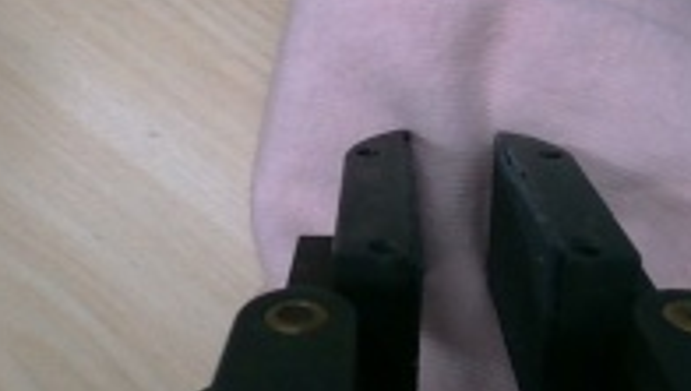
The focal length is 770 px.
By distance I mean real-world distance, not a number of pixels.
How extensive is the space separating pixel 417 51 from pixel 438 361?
42mm

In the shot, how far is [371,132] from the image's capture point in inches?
4.32

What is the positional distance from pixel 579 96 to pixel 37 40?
0.110 m

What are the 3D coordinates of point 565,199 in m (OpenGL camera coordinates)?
(0.024, 0.000, -0.081)

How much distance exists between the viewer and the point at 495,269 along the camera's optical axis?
0.095 metres

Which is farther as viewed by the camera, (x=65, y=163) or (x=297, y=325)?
(x=65, y=163)

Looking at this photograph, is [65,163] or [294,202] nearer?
[294,202]

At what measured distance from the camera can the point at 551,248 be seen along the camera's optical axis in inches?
2.86

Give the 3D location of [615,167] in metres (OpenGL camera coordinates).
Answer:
(0.034, 0.004, -0.095)

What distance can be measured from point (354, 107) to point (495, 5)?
0.083 ft

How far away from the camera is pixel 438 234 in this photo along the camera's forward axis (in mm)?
105

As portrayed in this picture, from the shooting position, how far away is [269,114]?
12.0cm

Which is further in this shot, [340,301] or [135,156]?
[135,156]

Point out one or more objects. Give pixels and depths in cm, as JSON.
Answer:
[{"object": "folded pink sock", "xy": [523, 121], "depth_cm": 9.9}]

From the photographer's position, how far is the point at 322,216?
0.114 m

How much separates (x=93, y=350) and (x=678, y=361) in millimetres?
117

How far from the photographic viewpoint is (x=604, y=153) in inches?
3.75

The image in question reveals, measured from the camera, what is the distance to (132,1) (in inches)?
5.78
